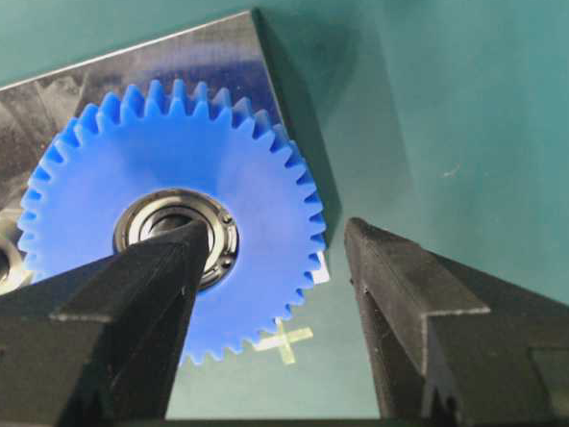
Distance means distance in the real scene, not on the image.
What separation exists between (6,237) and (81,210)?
67 millimetres

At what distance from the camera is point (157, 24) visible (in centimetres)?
22.2

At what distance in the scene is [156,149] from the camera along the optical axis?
0.485 feet

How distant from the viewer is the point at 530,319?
0.289ft

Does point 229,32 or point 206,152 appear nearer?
point 206,152

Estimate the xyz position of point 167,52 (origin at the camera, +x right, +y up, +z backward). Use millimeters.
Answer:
(-38, 53, -204)

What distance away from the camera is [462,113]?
0.757 feet

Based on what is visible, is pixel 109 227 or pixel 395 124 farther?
pixel 395 124

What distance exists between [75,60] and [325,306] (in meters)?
0.14

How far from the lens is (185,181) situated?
0.497 feet

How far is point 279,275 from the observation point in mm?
163

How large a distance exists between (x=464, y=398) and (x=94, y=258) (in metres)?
0.11

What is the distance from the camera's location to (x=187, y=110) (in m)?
0.15

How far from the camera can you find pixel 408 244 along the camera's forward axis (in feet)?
0.41

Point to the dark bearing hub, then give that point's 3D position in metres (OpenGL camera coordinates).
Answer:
[174, 206], at (-0.028, 0.002, -0.156)

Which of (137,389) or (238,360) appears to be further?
(238,360)

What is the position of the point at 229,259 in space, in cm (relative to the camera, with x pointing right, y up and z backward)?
(-1.4, -1.2, -16.2)

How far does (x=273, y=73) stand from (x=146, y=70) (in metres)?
0.05
